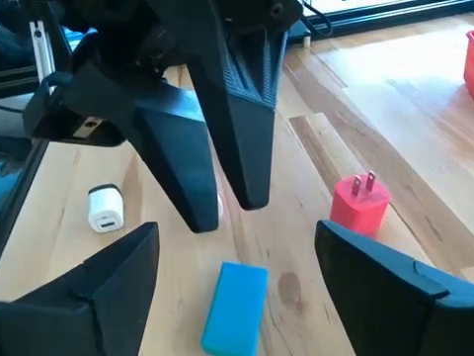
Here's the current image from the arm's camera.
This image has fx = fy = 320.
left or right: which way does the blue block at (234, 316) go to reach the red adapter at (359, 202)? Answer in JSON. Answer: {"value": "right"}
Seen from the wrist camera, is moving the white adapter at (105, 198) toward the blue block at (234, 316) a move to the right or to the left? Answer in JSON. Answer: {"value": "right"}
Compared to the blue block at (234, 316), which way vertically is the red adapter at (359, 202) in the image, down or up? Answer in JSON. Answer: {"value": "up"}
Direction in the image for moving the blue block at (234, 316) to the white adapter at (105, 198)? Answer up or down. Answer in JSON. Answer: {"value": "up"}
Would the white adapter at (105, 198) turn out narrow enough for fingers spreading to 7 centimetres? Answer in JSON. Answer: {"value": true}
